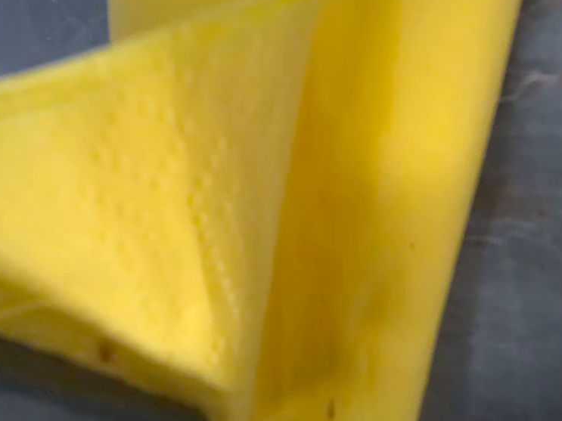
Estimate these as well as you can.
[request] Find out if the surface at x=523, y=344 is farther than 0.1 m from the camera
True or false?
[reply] False.
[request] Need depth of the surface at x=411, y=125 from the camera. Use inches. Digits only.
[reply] 3.1
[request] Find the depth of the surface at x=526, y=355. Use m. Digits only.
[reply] 0.076
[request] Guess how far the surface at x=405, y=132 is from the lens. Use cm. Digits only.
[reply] 7.9
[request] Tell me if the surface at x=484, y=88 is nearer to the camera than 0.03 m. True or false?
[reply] False.
